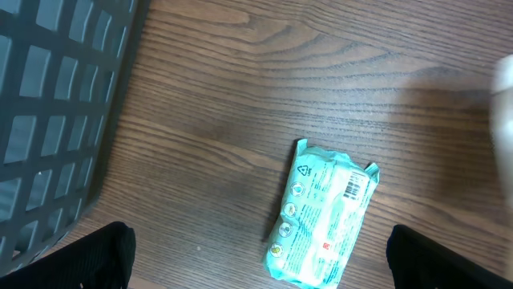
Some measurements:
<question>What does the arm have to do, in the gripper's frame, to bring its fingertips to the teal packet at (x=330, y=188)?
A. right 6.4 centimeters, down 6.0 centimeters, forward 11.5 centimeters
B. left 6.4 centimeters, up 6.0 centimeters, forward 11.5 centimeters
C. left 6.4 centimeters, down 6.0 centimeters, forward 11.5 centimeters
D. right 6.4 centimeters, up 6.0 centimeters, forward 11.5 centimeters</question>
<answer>A</answer>
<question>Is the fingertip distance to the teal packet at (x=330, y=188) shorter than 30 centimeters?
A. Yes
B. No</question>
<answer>A</answer>
